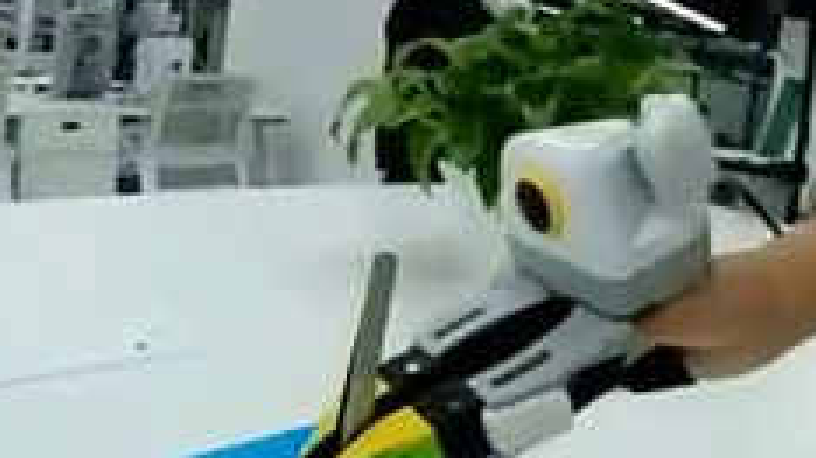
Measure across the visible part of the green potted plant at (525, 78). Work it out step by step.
Real size ≈ 29.9 cm
Edge pixels: (406, 152), (636, 11)
Apparent size = sqrt((636 - 406)^2 + (152 - 11)^2) = 270 px
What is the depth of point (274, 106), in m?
3.41
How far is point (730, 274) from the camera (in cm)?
29.5
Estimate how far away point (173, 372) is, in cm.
49.5
